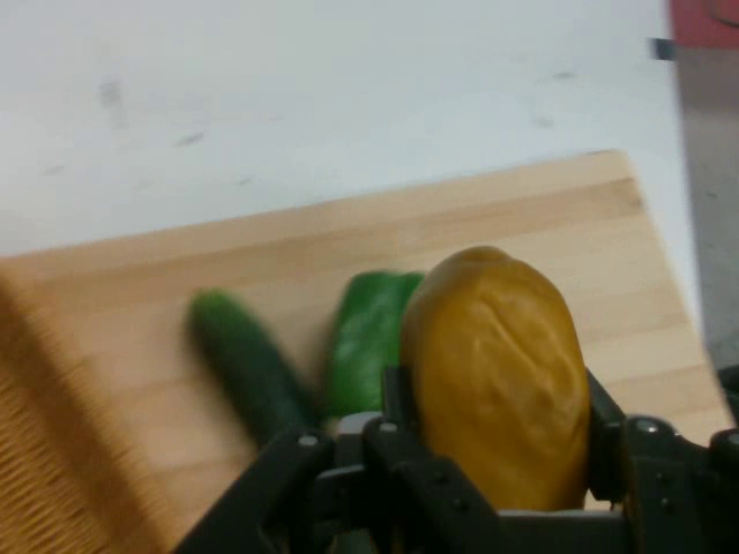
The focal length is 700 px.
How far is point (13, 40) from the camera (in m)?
0.465
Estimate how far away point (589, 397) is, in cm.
15.5
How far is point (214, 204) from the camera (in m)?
0.428
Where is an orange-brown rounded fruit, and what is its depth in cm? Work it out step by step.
Position in the image: (498, 375)
Edges: (419, 408), (583, 360)
Size in the image = √((583 - 419)² + (408 - 360)²) = 171 px
True size ≈ 3.8 cm
Distance = focal length · true size / size in the image = 700 · 3.8 / 171 = 15.6 cm
